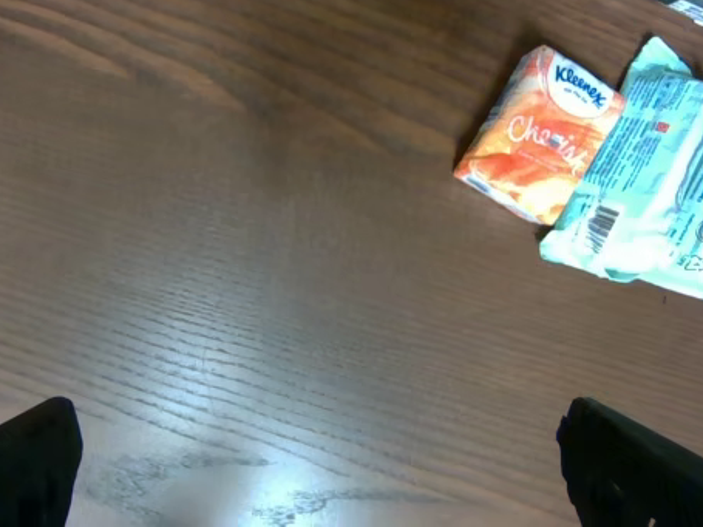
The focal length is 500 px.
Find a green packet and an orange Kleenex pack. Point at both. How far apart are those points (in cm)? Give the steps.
Green packet: at (629, 234), depth ≈ 24.8 cm
Orange Kleenex pack: at (547, 127), depth ≈ 24.1 cm
Gap across the image ≈ 6.8 cm
Depth gap = 24.8 - 24.1 = 0.7 cm
Total distance = √(gap across the image² + depth gap²) = √(6.8² + 0.7²) = 6.8 cm
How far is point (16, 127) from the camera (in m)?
0.25
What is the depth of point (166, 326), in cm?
26.7
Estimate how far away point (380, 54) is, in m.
0.26
